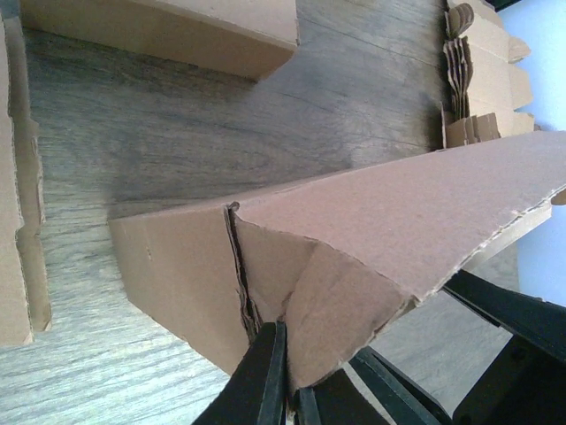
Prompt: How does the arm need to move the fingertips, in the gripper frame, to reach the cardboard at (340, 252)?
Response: right by 1.1 cm, up by 3.4 cm and back by 1.0 cm

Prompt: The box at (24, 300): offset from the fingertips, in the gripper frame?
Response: left by 13.3 cm, down by 4.0 cm and forward by 6.7 cm

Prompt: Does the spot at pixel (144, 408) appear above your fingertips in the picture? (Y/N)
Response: N

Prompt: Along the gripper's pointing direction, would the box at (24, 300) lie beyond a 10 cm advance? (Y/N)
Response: N

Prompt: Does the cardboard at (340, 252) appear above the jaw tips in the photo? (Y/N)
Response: Y

